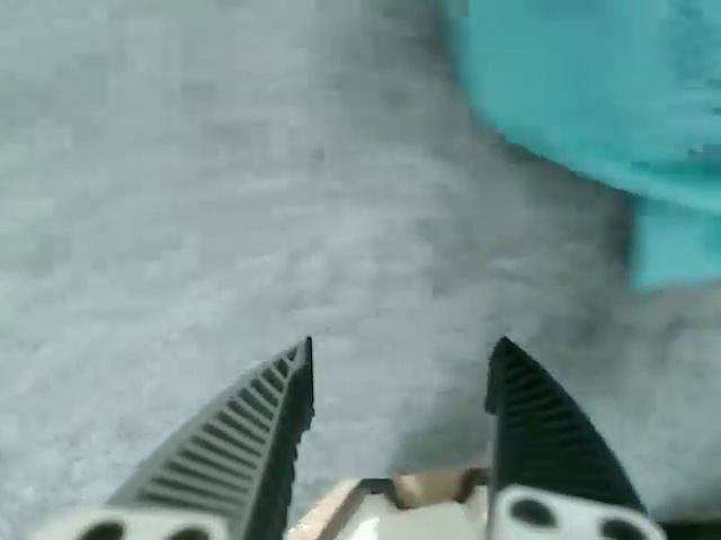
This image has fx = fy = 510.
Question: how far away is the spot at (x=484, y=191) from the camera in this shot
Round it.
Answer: 19 centimeters, roughly.

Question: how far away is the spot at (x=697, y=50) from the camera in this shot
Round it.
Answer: 17 centimeters, roughly.

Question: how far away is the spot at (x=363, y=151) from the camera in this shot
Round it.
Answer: 18 centimeters, roughly.

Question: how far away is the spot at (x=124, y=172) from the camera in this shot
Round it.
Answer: 18 centimeters, roughly.

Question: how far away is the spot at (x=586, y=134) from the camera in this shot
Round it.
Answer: 18 centimeters, roughly.

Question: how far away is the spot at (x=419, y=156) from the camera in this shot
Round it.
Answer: 18 centimeters, roughly.

